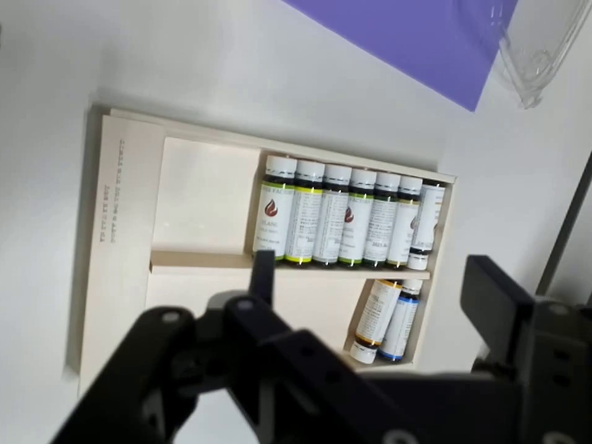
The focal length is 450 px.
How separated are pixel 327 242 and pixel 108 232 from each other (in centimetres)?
16.0

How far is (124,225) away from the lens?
292mm

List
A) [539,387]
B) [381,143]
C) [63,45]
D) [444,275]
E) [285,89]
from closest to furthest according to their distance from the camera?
[539,387], [63,45], [285,89], [381,143], [444,275]

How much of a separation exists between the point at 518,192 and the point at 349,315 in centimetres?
22.2

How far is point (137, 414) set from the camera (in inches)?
3.21

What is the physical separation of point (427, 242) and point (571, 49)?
25.2cm

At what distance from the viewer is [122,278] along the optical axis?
0.295 metres

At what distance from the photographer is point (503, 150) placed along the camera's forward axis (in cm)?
44.0

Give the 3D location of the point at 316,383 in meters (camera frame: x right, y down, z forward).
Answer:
(0.004, 0.030, 0.084)

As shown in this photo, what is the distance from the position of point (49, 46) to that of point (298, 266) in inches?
8.66

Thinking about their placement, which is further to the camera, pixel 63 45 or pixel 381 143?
pixel 381 143

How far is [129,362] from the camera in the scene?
95 millimetres

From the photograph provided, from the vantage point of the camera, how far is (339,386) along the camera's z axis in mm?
84

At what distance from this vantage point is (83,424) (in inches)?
3.12

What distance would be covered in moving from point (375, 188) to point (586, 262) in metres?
0.334

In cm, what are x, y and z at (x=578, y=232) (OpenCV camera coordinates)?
(32.3, 1.2, 52.1)

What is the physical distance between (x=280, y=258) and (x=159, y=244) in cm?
9.0

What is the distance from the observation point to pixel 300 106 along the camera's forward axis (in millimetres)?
337

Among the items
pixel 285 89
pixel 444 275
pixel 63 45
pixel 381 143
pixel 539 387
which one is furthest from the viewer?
pixel 444 275

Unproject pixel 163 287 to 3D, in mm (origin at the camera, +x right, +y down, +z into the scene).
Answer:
(-93, 46, 316)

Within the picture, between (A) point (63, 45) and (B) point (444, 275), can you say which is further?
(B) point (444, 275)

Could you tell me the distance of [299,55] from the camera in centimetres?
32.8

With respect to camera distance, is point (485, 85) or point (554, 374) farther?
point (485, 85)
